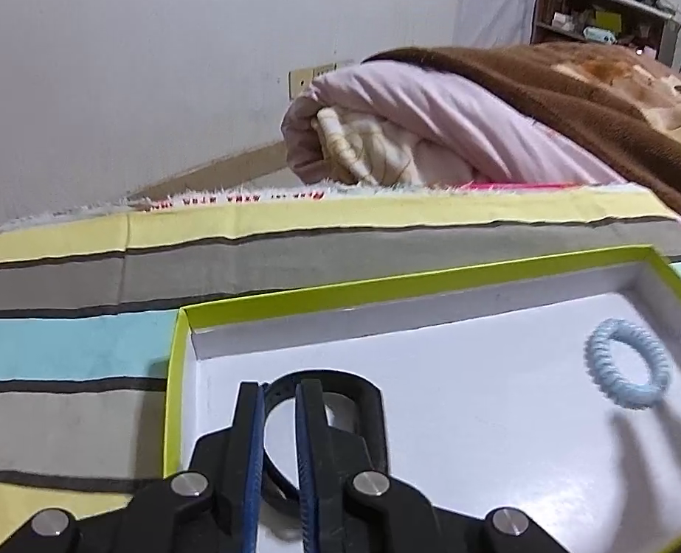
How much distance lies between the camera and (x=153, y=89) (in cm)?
100.8

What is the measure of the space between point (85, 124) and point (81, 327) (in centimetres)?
95.6

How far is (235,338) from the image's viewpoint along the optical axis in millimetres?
199

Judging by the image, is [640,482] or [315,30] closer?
[640,482]

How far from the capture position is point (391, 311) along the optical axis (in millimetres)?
214

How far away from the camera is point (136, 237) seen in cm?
27.1

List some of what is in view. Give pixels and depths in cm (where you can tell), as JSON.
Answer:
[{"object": "black wristband", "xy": [361, 397], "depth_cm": 18.0}, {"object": "striped cloth", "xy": [47, 346], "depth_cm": 20.0}, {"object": "pale blue spiral hair tie", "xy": [626, 364]}]

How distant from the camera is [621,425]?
18.1 cm

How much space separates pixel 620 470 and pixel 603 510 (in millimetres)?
23

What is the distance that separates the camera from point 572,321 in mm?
231

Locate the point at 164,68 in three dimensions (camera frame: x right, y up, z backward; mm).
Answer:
(-427, 530, -995)

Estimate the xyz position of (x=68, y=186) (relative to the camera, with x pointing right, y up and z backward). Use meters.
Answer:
(-0.685, 0.233, -0.993)

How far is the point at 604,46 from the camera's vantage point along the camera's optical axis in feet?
3.34

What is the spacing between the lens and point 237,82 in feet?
3.77

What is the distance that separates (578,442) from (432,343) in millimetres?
86

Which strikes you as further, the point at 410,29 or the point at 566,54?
the point at 410,29

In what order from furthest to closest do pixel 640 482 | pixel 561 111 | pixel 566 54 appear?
pixel 566 54, pixel 561 111, pixel 640 482

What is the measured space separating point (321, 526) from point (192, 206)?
26.4cm
